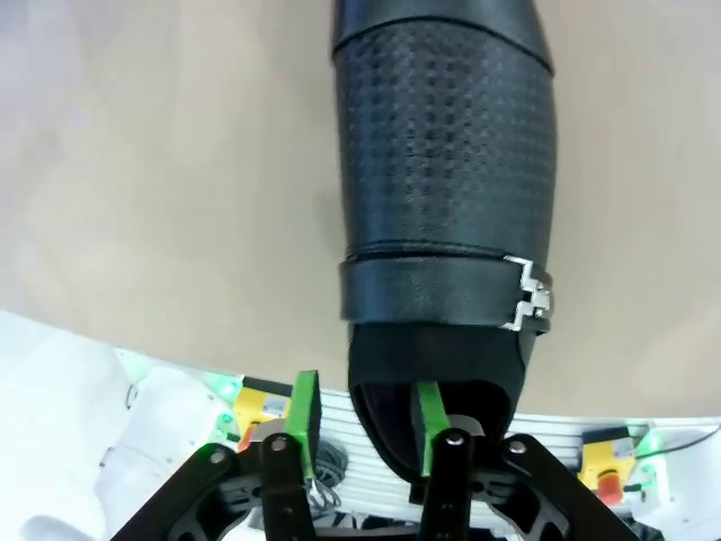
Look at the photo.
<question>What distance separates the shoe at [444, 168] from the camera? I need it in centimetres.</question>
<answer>12</answer>
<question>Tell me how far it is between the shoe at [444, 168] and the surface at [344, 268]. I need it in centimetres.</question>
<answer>5</answer>
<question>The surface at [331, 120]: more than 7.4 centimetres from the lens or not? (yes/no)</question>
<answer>Yes</answer>
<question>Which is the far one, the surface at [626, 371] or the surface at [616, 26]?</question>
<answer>surface at [626, 371]</answer>
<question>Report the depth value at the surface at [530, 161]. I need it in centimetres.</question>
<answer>13</answer>
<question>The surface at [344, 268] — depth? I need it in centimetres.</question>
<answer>14</answer>
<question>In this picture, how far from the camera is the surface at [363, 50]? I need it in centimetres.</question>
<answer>12</answer>
